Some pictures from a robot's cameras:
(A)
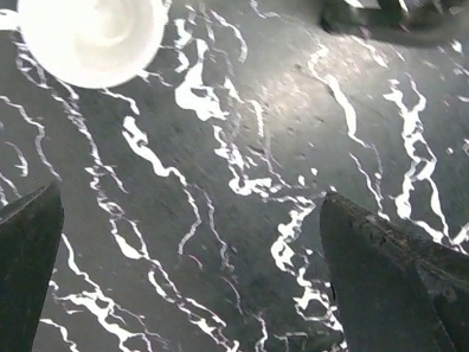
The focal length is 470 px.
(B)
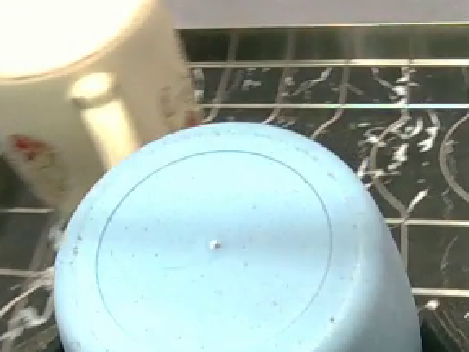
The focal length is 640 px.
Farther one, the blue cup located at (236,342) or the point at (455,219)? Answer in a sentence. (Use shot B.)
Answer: That's the point at (455,219).
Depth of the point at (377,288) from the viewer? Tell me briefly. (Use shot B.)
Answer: Looks like 0.101 m.
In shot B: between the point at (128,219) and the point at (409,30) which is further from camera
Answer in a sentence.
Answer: The point at (409,30) is deeper.
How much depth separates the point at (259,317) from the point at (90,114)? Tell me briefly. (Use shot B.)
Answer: Around 0.175 m, I think.
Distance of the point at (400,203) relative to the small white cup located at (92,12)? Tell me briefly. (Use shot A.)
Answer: Looks like 0.288 m.
